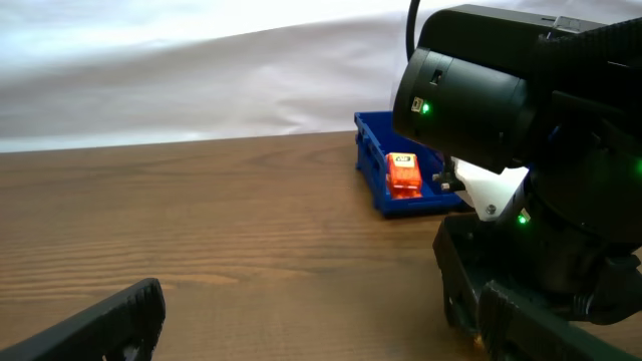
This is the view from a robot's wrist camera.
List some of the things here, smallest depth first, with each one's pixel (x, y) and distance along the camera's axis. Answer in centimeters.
- orange package: [404, 179], 40.2 cm
- blue plastic basket: [375, 136], 50.1 cm

